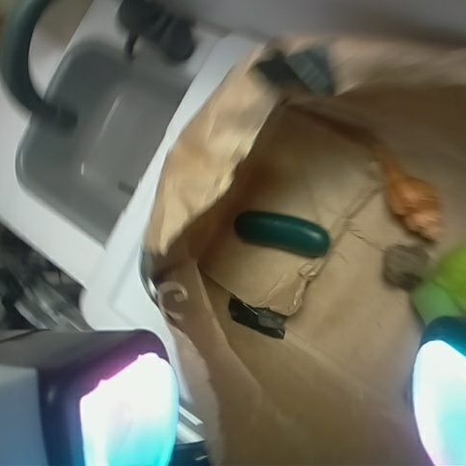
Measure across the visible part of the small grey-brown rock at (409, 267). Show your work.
Physical span: about 3.0 cm
Opposite edges: (383, 265), (428, 269)
Apparent span = sqrt((428 - 383)^2 + (269 - 265)^2) = 45 px
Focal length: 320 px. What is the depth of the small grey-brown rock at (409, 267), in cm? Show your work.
Depth = focal length * physical span / apparent span = 320 * 3.0 / 45 = 21.3 cm
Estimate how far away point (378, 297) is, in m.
0.24
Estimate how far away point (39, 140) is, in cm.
32.3
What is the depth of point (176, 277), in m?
0.14
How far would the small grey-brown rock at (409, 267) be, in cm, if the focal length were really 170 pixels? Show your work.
Depth = focal length * physical span / apparent span = 170 * 3.0 / 45 = 11.3 cm
